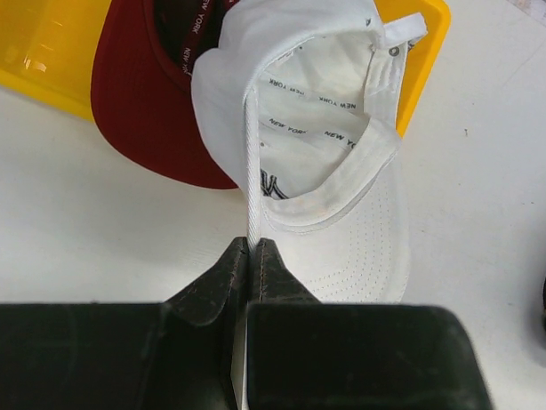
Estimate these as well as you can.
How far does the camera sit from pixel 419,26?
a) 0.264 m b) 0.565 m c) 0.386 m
a) 0.264 m
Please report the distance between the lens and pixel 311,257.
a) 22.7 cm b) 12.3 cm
a) 22.7 cm
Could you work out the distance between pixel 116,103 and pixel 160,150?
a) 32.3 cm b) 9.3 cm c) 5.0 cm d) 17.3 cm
c) 5.0 cm
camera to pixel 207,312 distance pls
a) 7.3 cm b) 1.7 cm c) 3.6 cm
a) 7.3 cm
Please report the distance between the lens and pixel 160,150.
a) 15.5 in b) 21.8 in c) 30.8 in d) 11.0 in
d) 11.0 in
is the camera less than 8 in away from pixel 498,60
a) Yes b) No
b) No
